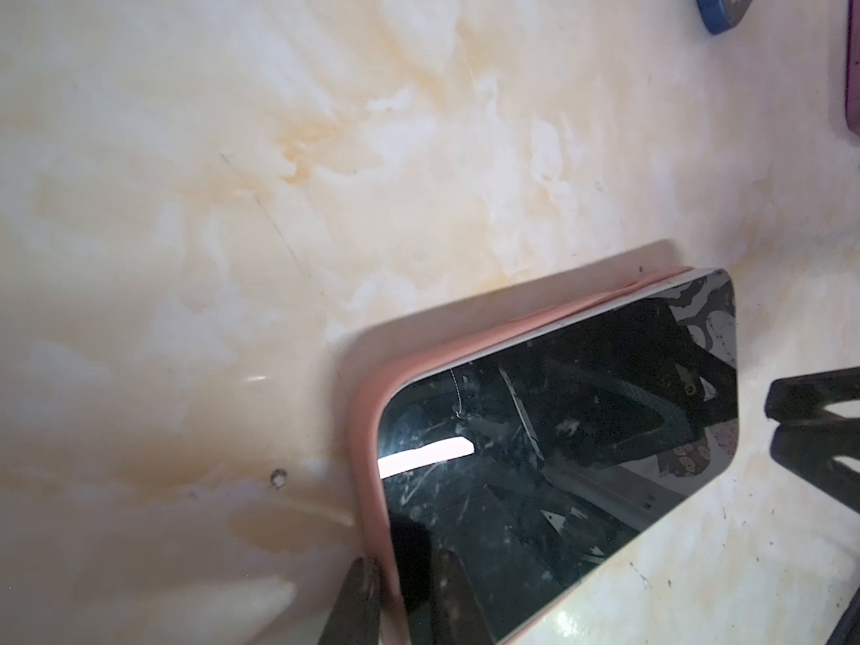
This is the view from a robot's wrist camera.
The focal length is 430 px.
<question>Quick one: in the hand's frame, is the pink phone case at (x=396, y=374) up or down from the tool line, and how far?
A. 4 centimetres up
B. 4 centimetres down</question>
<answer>A</answer>
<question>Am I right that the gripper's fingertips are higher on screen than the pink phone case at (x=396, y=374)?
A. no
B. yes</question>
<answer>A</answer>
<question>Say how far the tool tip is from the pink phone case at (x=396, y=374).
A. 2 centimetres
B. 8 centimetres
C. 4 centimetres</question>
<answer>C</answer>
